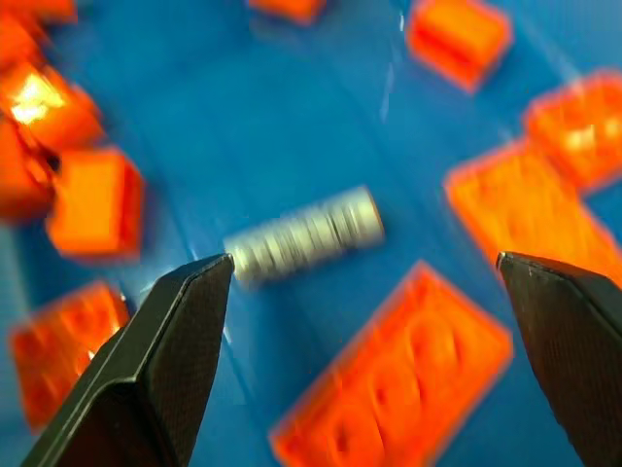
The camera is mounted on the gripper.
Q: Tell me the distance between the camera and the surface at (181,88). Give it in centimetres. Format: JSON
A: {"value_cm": 16.0}
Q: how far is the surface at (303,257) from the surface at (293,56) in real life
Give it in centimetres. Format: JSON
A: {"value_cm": 9.7}
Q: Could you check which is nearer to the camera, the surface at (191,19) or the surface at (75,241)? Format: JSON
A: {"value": "surface at (75,241)"}
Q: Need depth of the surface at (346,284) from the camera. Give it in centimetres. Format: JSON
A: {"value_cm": 11.9}
